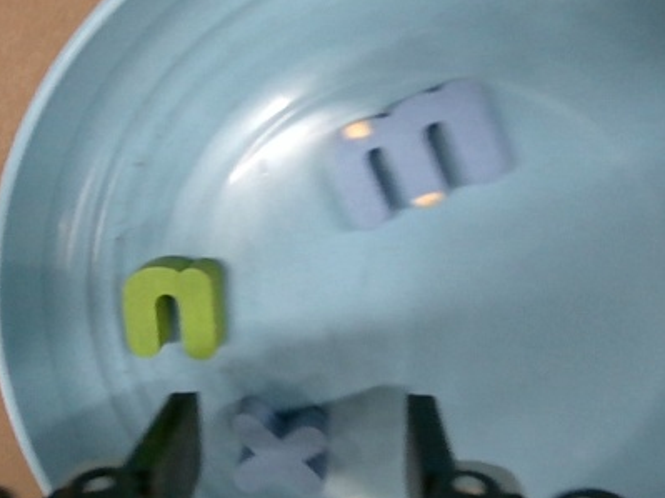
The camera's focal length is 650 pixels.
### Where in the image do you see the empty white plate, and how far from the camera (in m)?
Not in this picture

